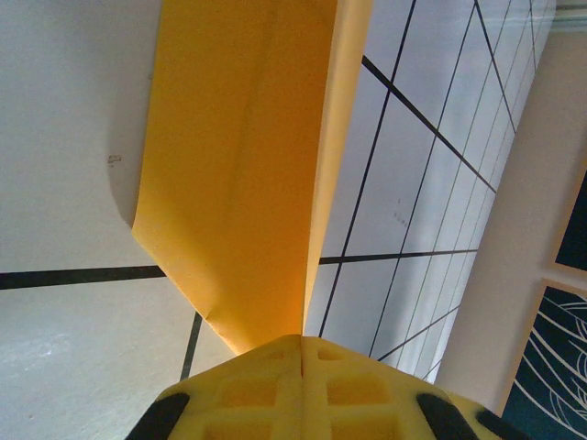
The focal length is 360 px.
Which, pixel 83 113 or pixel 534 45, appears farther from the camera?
pixel 534 45

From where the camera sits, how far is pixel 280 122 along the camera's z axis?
13.0cm

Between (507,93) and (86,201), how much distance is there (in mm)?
506

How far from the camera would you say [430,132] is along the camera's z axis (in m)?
0.267

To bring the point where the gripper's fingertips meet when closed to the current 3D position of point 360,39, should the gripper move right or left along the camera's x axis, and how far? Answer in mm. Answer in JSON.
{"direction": "right", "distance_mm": 30}

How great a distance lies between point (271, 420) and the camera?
0.057 metres

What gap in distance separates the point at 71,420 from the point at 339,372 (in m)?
0.083

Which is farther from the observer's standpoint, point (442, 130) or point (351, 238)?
point (442, 130)

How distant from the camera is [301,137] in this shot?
139 millimetres

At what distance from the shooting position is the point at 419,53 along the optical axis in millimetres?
215

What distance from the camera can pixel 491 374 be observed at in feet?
2.104

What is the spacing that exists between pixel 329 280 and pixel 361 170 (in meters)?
0.064

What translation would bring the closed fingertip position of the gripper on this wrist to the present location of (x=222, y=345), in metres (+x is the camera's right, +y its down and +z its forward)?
(-0.029, 0.015, 0.052)

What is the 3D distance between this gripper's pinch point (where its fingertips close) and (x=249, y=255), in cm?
5.0

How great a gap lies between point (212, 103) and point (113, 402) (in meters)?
0.097

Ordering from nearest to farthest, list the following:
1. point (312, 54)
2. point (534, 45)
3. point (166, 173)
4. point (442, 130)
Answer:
point (166, 173)
point (312, 54)
point (442, 130)
point (534, 45)

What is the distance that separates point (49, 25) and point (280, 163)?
7.8cm

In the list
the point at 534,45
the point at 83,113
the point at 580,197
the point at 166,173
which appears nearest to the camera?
the point at 83,113

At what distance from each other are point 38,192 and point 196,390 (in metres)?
0.056

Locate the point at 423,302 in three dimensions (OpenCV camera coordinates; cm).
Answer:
(14.5, 8.9, 40.0)

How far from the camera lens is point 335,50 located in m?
0.148

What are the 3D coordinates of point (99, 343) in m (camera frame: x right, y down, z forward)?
(-0.055, 0.034, 0.102)

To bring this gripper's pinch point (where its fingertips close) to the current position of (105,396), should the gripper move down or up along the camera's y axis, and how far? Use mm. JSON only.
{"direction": "down", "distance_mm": 19}

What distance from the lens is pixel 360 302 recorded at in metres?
0.251

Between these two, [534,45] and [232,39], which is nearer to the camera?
[232,39]

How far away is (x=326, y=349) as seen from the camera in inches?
3.23

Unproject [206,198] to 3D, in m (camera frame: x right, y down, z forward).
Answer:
(-0.027, -0.008, 0.116)
